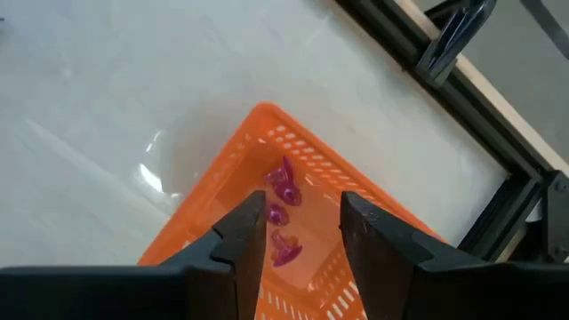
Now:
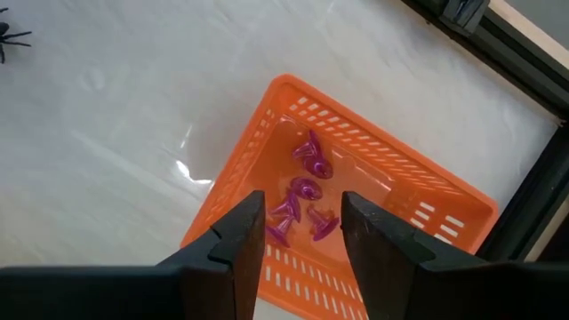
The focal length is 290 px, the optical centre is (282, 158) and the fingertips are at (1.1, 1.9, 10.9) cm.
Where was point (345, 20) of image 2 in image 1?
[328, 56]
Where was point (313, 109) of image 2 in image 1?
[290, 138]
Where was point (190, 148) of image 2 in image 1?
[162, 158]
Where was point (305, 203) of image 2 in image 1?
[271, 227]
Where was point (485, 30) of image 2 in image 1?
[452, 85]
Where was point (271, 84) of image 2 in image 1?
[253, 110]
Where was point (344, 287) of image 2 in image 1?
[300, 315]
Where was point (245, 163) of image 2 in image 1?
[217, 181]
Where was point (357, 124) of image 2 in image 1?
[331, 157]
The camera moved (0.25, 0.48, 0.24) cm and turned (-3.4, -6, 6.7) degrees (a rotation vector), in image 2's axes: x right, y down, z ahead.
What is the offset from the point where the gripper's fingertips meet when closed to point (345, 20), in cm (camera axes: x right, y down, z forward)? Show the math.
Same point in image 1: (328, 56)
Lens distortion: small
Without the rotation = (328, 56) rotated by (3.4, 6, -6.7) degrees = (347, 27)
Parallax in y = 27 − 20 = 7 px, too small to triangulate
Depth by eye ≈ 19.9 cm
Right of the camera = (x − centre x) × depth ÷ focal length = (345 − 282) × 19.9 ÷ 290 = 4.3 cm
Down from the camera = (y − centre y) × depth ÷ focal length = (20 − 158) × 19.9 ÷ 290 = -9.5 cm
From the fingertips = (right, down, depth) − fingertips = (4.3, -9.5, 19.9) − (1.1, 1.9, 10.9) = (3.2, -11.4, 9.0) cm
Would closing now pinch that exact spot? no
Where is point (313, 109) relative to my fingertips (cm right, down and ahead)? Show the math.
Same point in image 1: (290, 138)
Lens distortion: small
Without the rotation = (290, 138) rotated by (3.4, 6, -6.7) degrees = (317, 118)
Parallax in y = 118 − 109 = 9 px, too small to triangulate
Depth by eye ≈ 17.0 cm
Right of the camera = (x − centre x) × depth ÷ focal length = (313 − 282) × 17.0 ÷ 290 = 1.8 cm
Down from the camera = (y − centre y) × depth ÷ focal length = (109 − 158) × 17.0 ÷ 290 = -2.9 cm
From the fingertips = (right, down, depth) − fingertips = (1.8, -2.9, 17.0) − (1.1, 1.9, 10.9) = (0.7, -4.8, 6.1) cm
Would closing now pinch that exact spot? no
